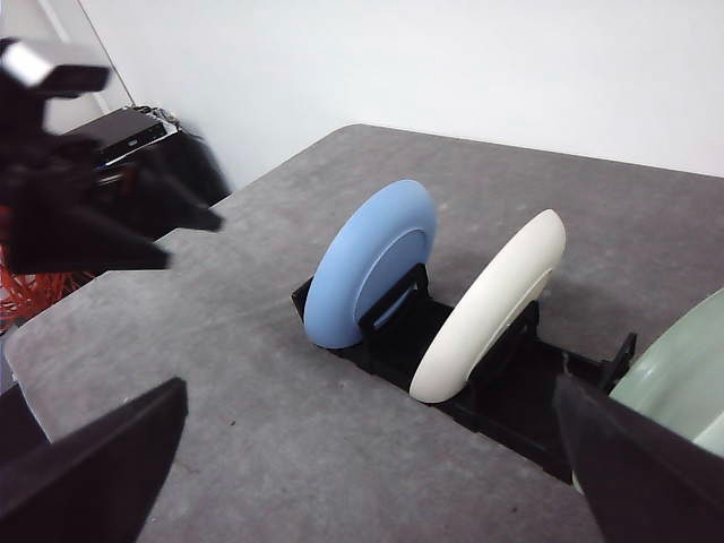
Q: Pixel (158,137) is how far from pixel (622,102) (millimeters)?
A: About 1542mm.
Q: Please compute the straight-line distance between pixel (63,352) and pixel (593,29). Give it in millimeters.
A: About 855mm.
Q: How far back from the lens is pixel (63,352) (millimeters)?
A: About 738mm.
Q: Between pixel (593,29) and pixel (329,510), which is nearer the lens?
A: Pixel (329,510).
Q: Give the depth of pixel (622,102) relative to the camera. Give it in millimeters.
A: About 707mm.
